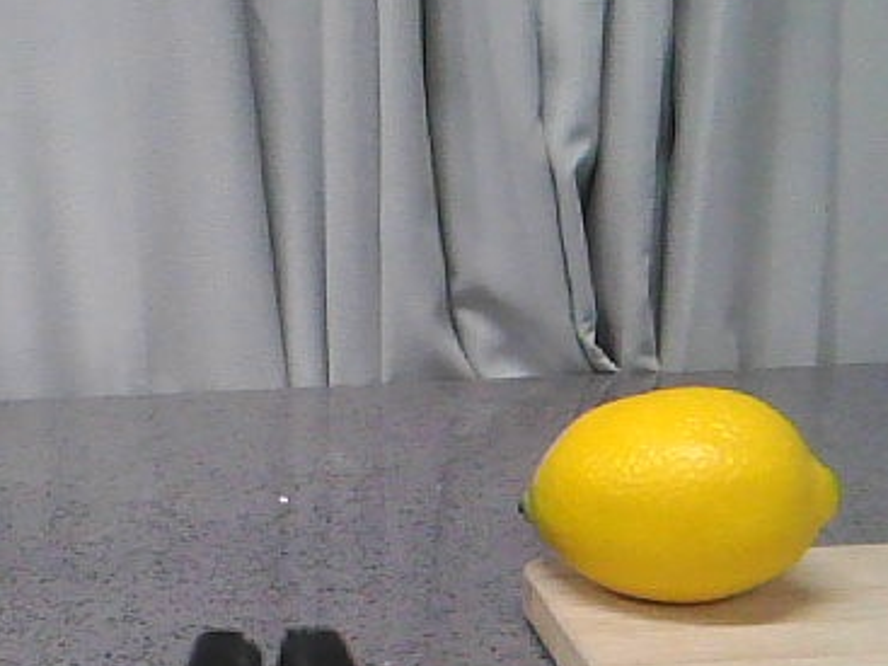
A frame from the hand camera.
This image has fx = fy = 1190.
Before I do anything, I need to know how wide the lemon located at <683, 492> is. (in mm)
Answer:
roughly 75 mm
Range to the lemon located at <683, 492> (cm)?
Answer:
roughly 35.0 cm
